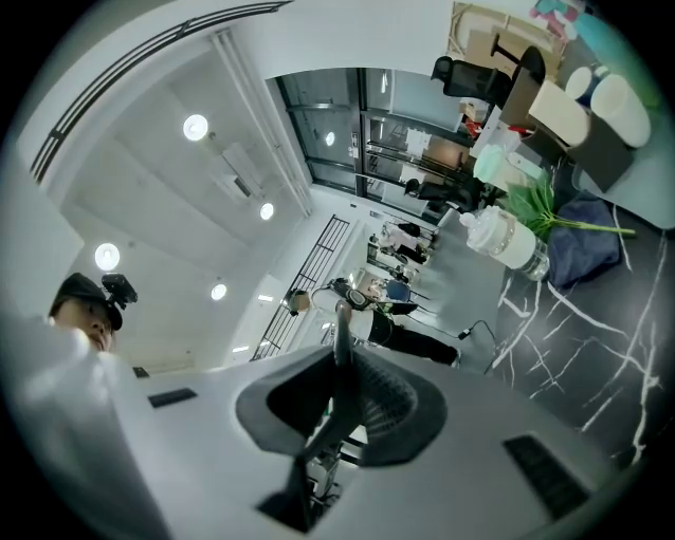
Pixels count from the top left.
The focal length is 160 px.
Quick one: depth of the person at pixel (407, 335) (meters)?

It's roughly 1.32 metres from the lens.

Which is farther away in this picture, the point at (253, 227) or the point at (401, 127)?

The point at (253, 227) lies farther out.

How much is the distance from the point at (324, 167) to the person at pixel (407, 335) (meters)?

It's about 4.88 metres.

So is the point at (251, 264) further from the camera than 9 metres, would you say? Write 1 for yes and 0 for no.

0

How far does the point at (283, 197) lie from the point of view of this shot (meters)?

I'd say 4.90 metres.

Tell me the distance from the viewpoint to the point at (369, 170). Use meters.

It's roughly 3.64 metres from the lens.

